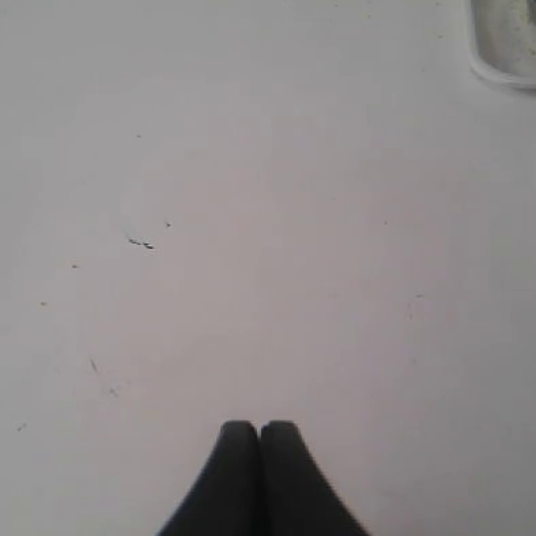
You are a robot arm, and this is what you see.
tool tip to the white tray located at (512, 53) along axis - 31.0 centimeters
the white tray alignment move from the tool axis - right: 15.0 centimeters, up: 6.4 centimeters
